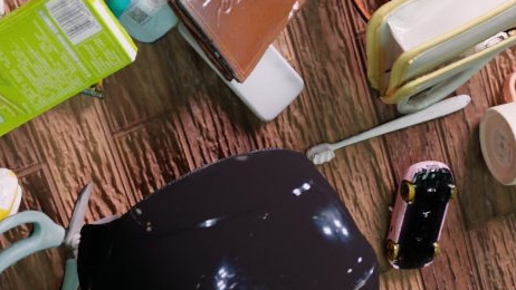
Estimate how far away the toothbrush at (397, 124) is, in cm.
100.5
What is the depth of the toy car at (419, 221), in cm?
102.5
